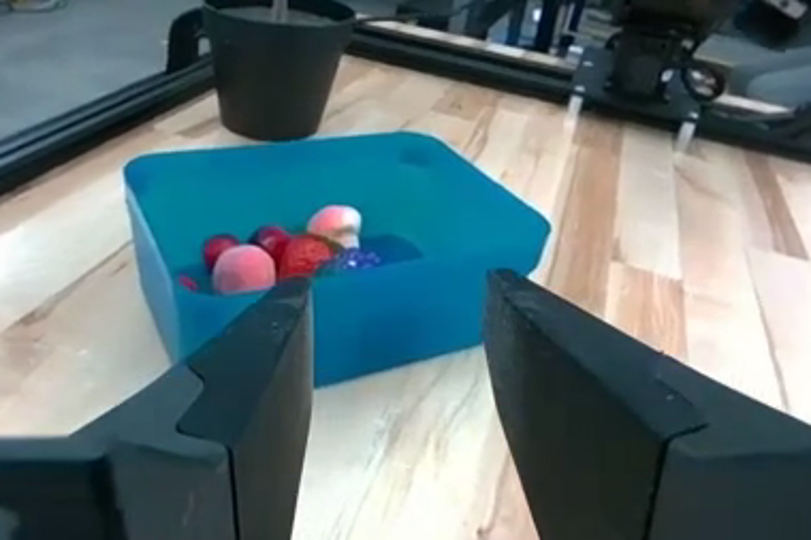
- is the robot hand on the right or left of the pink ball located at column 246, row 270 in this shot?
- Right.
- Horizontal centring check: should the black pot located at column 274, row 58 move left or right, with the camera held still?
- Right.
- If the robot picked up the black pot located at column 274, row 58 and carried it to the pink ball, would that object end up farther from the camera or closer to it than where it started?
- Closer.
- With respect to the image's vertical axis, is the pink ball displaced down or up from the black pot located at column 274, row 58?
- Down.
